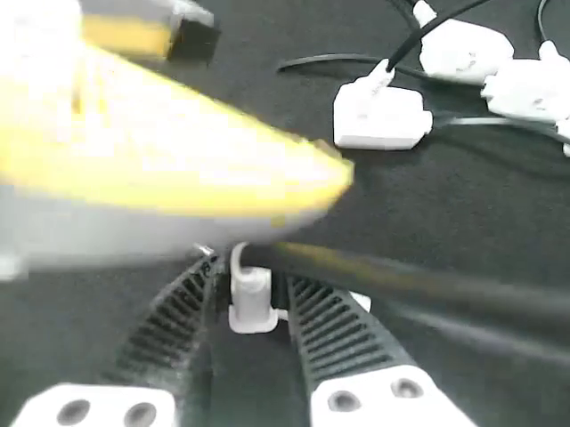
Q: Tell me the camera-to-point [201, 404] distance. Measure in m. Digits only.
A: 0.083
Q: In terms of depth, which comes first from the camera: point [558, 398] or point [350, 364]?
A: point [350, 364]
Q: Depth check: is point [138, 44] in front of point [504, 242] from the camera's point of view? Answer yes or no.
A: Yes.
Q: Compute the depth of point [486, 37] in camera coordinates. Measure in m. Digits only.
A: 0.247
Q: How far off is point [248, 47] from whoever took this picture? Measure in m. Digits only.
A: 0.272
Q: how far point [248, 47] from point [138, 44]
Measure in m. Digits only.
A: 0.175
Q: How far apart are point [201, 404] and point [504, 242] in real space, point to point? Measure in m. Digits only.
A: 0.194
